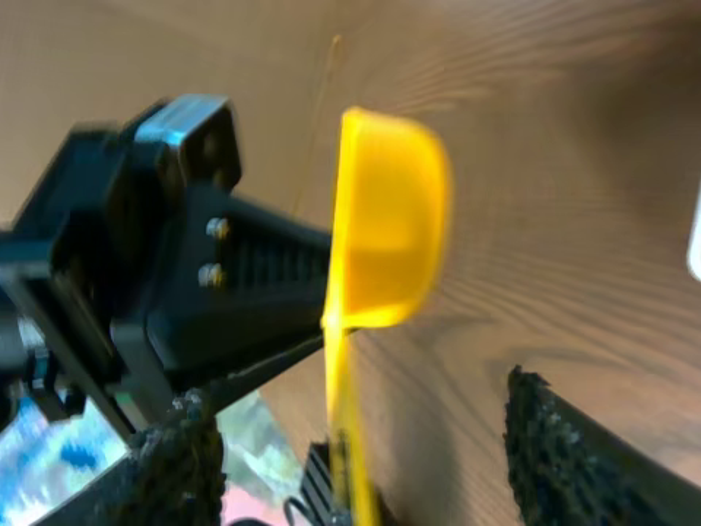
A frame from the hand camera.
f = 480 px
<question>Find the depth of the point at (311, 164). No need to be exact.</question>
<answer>33 inches</answer>
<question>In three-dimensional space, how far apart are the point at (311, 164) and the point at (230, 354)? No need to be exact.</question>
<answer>29 inches</answer>
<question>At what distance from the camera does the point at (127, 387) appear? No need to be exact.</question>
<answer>5 inches</answer>
